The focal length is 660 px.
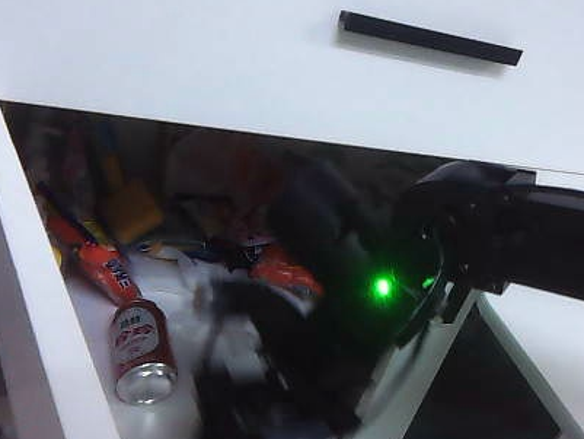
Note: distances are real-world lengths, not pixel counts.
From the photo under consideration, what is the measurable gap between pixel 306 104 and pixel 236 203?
0.612 meters

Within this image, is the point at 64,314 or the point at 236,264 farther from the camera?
the point at 236,264

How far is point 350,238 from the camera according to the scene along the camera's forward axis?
39.1 cm

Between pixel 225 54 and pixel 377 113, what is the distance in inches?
5.06

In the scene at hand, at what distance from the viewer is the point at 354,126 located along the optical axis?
49.8 cm

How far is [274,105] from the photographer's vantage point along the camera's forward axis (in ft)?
1.540

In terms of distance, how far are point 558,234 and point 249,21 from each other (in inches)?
9.23

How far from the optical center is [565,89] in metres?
0.532

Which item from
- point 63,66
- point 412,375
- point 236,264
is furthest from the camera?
point 236,264

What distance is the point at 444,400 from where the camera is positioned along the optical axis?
755mm

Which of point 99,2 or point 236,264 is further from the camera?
point 236,264

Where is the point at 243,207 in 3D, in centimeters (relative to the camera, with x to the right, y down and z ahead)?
(-7.6, -1.9, 105.3)

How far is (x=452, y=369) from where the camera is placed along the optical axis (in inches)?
28.42

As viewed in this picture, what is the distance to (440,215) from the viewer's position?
0.348 meters

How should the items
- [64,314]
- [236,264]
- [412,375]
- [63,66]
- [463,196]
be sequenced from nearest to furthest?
[64,314], [463,196], [63,66], [412,375], [236,264]

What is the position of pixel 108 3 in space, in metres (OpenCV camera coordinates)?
(-0.109, -0.129, 0.397)

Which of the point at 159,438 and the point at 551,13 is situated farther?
the point at 159,438

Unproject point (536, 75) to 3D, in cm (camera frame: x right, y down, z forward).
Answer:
(19.5, -11.5, 51.5)

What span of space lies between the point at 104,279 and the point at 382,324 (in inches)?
19.42

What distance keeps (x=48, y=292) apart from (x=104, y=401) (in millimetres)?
64

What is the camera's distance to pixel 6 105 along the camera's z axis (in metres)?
0.438

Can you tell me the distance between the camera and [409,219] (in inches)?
14.12

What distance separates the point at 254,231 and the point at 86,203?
23.6cm
